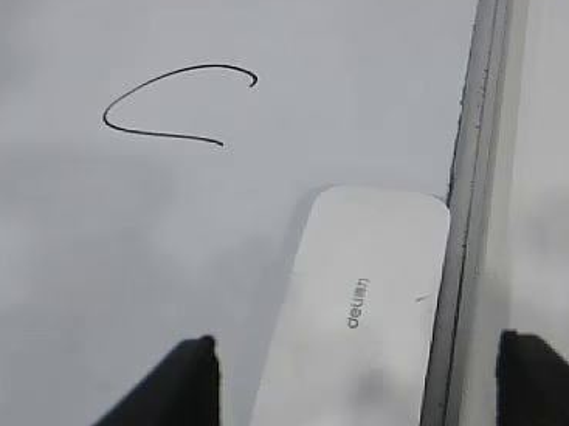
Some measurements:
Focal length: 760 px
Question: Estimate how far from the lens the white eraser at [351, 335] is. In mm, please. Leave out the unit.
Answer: 292

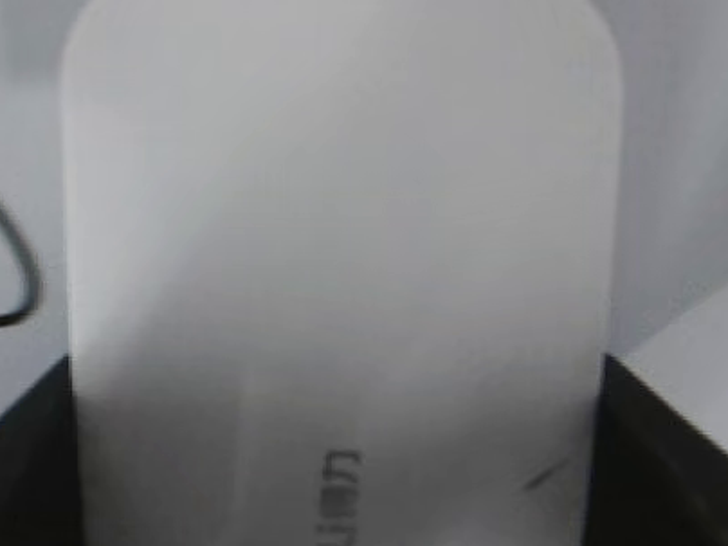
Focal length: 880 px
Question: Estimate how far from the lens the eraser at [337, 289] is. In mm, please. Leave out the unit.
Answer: 98

